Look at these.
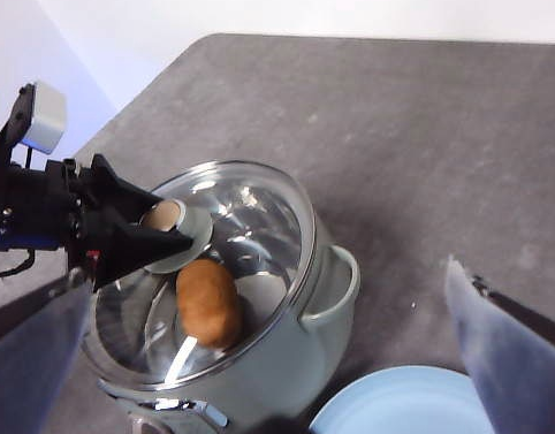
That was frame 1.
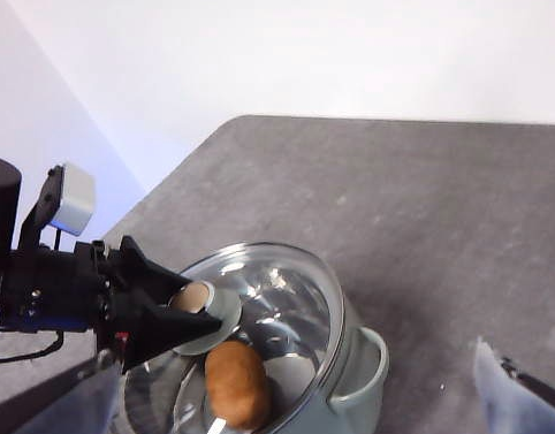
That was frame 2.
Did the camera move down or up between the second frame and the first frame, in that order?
down
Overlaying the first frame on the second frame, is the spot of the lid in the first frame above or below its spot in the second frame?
above
